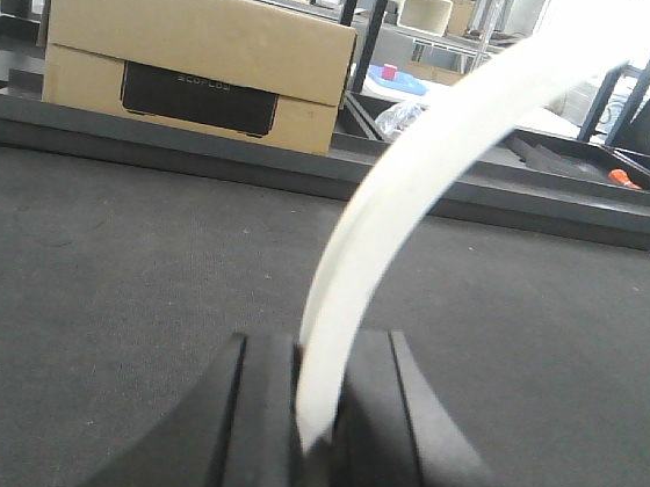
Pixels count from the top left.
**Question:** In this image, which is closer: the spot at pixel column 496, row 66 or the spot at pixel column 505, row 418? Reply in plain English.
**Answer:** Between the spot at pixel column 496, row 66 and the spot at pixel column 505, row 418, the one more in the foreground is the spot at pixel column 496, row 66.

**Question:** Would you say the spot at pixel column 19, row 28 is behind the white curved PVC pipe at column 389, row 198, depth-wise, from the camera's view? Reply YES or NO.
**Answer:** YES

**Question:** Who's farther from the camera here, the spot at pixel column 154, row 379 or the spot at pixel column 395, row 229? Reply in plain English.
**Answer:** For the spot at pixel column 154, row 379 versus the spot at pixel column 395, row 229, the deeper object is the spot at pixel column 154, row 379.

**Question:** distance from camera to the spot at pixel column 48, row 181 in mm? Reply in plain English.
**Answer:** The camera sees the spot at pixel column 48, row 181 at a depth of 794 mm.

**Question:** So how far away from us is the spot at pixel column 383, row 285 in this picture in mm? Reply in plain English.
**Answer:** The depth at the spot at pixel column 383, row 285 is 794 mm.

**Question:** What's the straight distance from the spot at pixel column 383, row 285 over to the spot at pixel column 496, row 66 in mm? Reply in plain English.
**Answer:** The actual distance between the spot at pixel column 383, row 285 and the spot at pixel column 496, row 66 is close to 718 mm.

